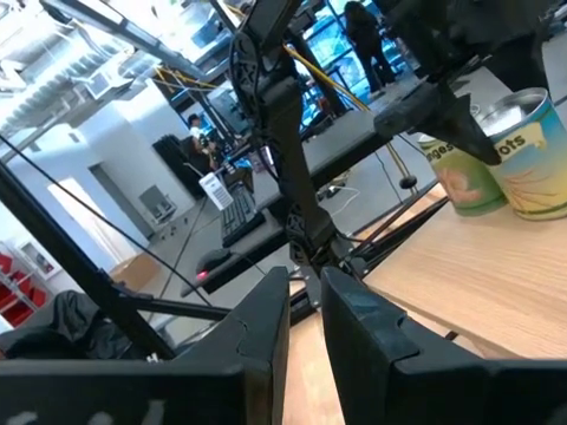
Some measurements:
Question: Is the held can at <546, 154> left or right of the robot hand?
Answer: right

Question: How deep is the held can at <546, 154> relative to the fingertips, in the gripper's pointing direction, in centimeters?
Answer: 21.8 centimeters

